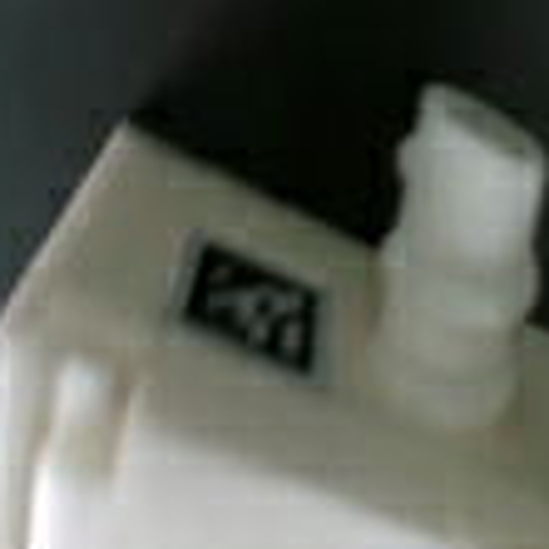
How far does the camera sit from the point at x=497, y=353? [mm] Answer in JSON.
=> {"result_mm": 115}
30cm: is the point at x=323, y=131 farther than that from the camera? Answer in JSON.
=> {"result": false}
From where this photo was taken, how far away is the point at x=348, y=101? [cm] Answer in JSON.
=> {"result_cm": 14.8}
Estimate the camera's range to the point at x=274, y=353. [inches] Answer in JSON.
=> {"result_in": 4.6}
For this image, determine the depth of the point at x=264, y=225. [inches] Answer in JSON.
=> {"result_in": 5.7}
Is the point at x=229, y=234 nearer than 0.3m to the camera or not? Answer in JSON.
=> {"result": true}
